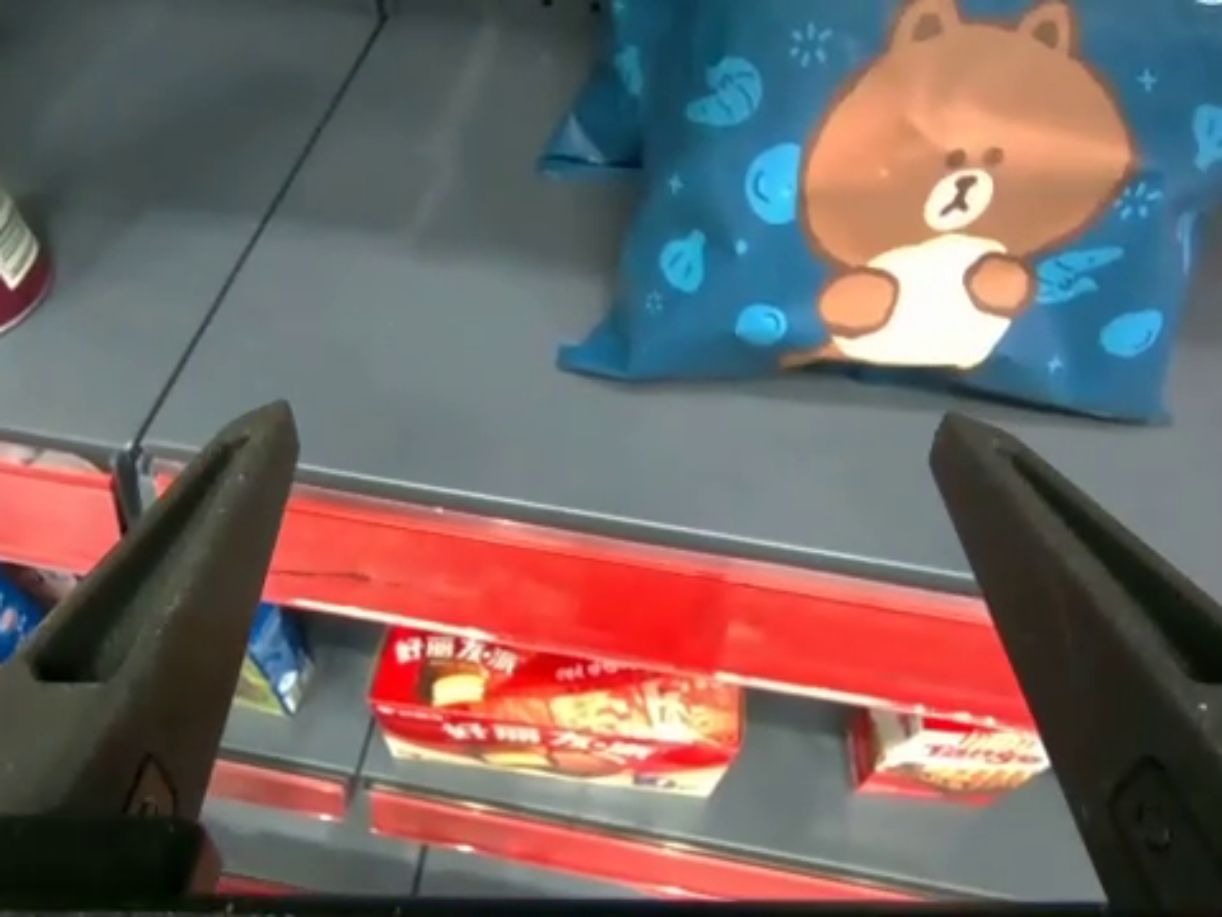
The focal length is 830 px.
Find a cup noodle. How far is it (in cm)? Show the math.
Location: (490, 704)
Opposite edges: (371, 689), (739, 741)
Size in the image = √((739 − 371)² + (741 − 689)²) = 372 px
Real size ≈ 23.7 cm
Distance from the camera = focal length × real size ÷ size in the image = 830 × 23.7 ÷ 372 = 52.9 cm
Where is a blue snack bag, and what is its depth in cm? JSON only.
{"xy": [596, 143], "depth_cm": 34.7}
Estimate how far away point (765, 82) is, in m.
0.21
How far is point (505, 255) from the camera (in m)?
0.33
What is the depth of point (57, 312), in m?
0.31
